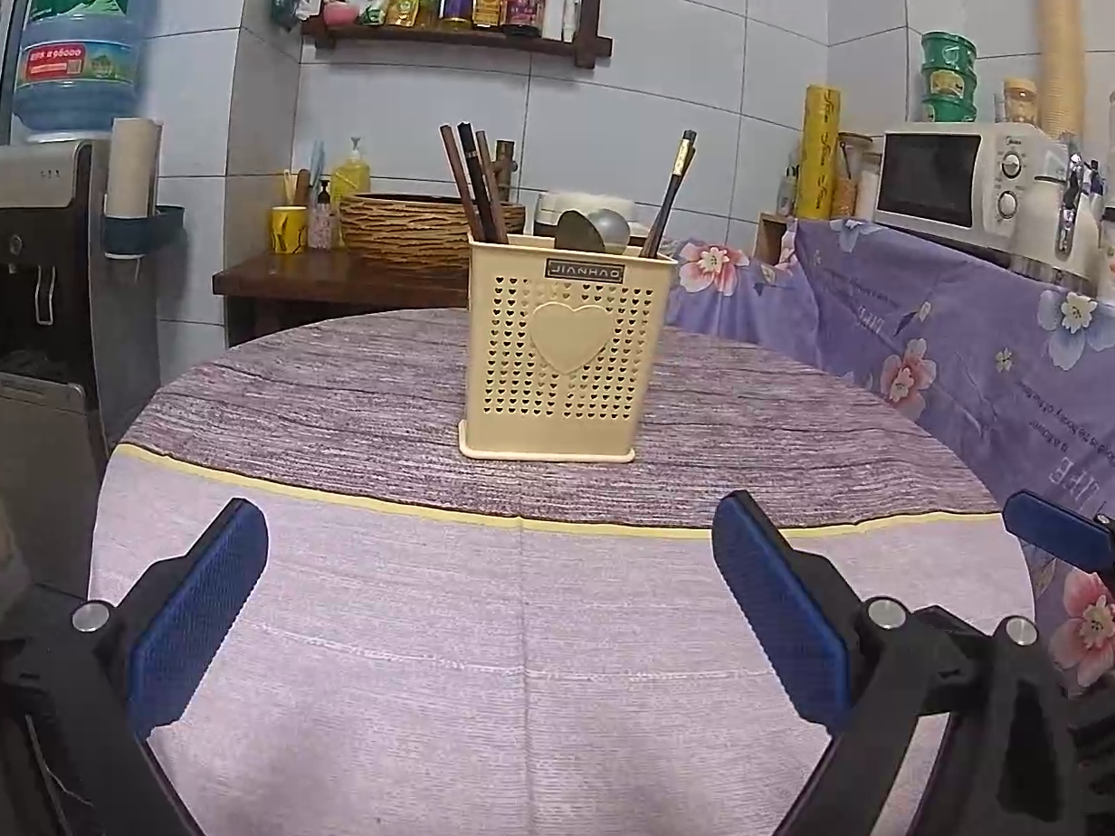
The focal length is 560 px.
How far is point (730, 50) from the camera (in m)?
1.288
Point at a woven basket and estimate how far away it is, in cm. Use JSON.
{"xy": [395, 229], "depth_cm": 98.0}
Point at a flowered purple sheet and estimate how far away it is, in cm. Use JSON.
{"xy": [958, 359], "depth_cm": 65.9}
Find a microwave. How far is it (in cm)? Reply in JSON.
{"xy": [953, 184], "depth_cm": 77.5}
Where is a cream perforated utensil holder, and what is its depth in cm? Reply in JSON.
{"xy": [561, 327], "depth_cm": 37.0}
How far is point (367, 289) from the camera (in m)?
0.966
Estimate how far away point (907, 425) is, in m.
0.495
